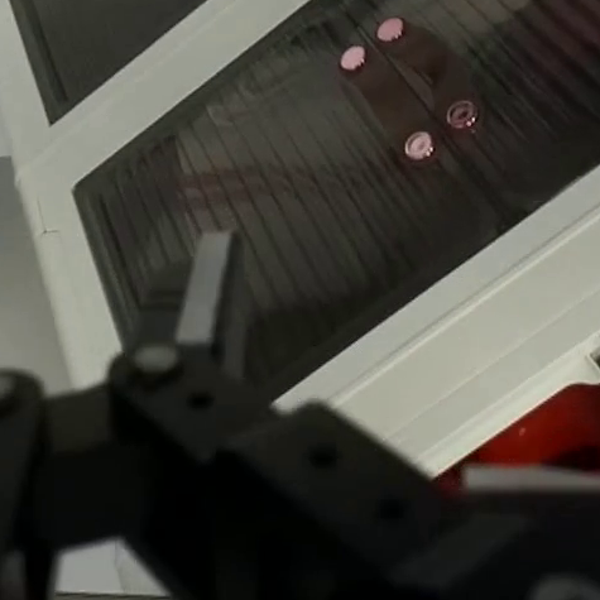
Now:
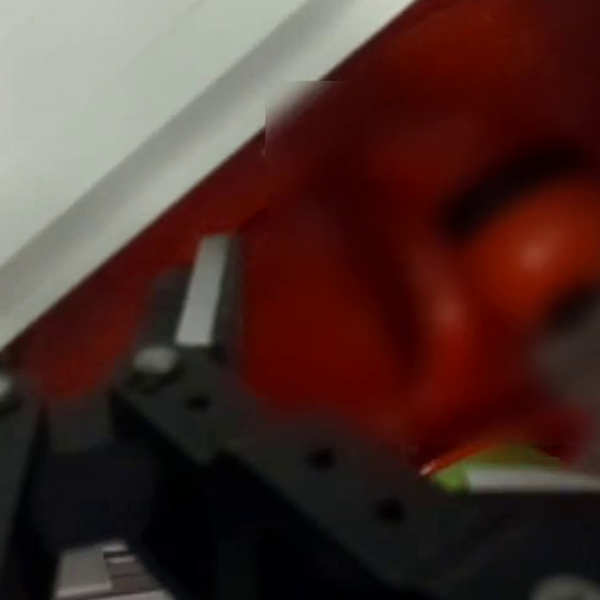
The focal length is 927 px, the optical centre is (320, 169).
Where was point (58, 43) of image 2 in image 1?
[364, 414]
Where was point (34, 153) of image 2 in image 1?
hidden
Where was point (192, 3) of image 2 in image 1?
[428, 407]
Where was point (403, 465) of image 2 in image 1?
on the gripper
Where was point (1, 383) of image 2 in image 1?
on the gripper
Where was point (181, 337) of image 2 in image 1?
on the gripper
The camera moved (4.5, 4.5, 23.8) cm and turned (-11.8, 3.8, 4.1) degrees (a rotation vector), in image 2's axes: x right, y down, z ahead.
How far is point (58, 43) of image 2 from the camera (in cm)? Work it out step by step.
Match in image 1: (364, 414)
Lens distortion: small
Without the rotation = (364, 414) rotated by (11.8, -3.8, -4.1) degrees = (312, 216)
Parallax in x = 312 − 58 = 254 px
Pixels from centre = 312 − 320 = -8 px
Depth = (focal length × move right − pixels from centre × move ahead) / parallax = (927 × 4.5 − (-8) × 23.8) / 254 = (4171.5 − (-190.4)) / 254 = 4361.9 / 254 = 17.2 cm
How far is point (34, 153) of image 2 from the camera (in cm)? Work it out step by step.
Match in image 1: hidden, so can't triangulate
Estimated depth ≈ 16.7 cm
